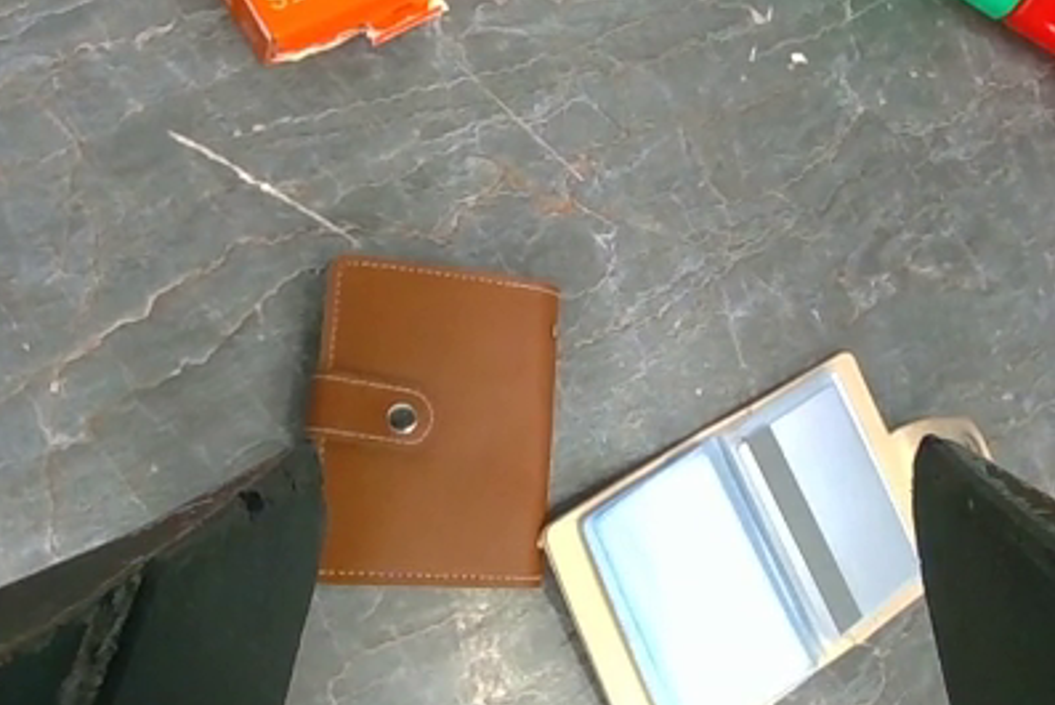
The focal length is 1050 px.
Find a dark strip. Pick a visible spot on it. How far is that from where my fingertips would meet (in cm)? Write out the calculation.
Where the fingertips would meet: at (615, 471), depth ~ 14.9 cm
Dark strip: at (801, 517), depth ~ 40.3 cm
Forward = object depth - fingertip depth = 40.3 - 14.9 = 25.4 cm
Right of the fingertips ~ 6.8 cm
Down from the fingertips ~ 5.2 cm
Total distance = sqrt(forward**2 + right**2 + down**2) = sqrt(25.4**2 + 6.8**2 + 5.2**2) = 26.8 cm
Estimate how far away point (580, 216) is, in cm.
39.2
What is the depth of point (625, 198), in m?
0.401
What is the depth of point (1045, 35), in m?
0.479
